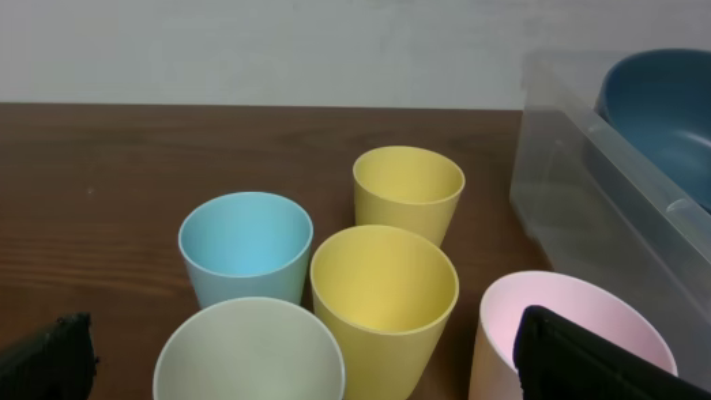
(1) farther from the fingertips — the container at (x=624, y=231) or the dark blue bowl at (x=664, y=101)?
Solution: the dark blue bowl
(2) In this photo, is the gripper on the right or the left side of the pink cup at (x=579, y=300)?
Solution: left
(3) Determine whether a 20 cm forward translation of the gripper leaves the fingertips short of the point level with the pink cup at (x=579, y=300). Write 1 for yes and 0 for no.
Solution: 0
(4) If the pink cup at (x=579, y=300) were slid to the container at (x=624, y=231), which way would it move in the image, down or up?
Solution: up
